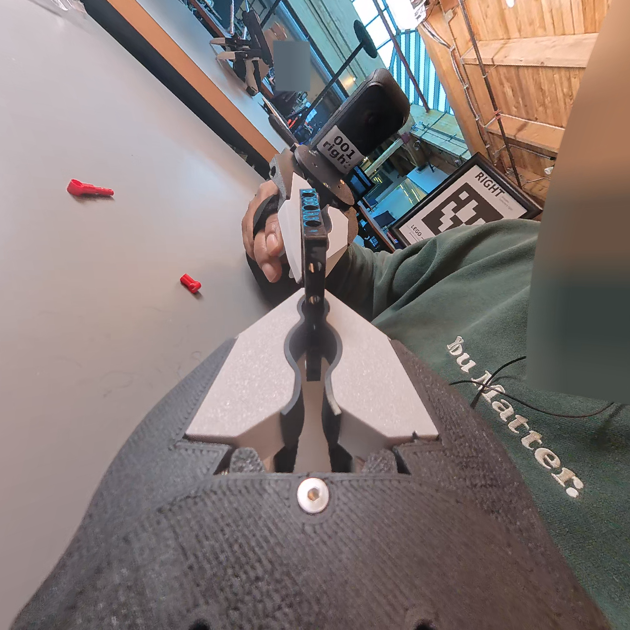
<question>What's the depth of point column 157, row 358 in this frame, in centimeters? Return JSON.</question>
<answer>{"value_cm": 16.4}</answer>
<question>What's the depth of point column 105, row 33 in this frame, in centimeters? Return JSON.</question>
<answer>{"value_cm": 41.9}</answer>
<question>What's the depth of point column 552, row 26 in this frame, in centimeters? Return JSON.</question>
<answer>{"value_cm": 296.3}</answer>
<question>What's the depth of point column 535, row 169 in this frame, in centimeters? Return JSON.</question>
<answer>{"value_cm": 441.7}</answer>
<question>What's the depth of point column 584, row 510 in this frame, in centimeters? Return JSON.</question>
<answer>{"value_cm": 16.2}</answer>
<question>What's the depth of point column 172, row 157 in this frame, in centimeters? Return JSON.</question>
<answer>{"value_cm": 33.7}</answer>
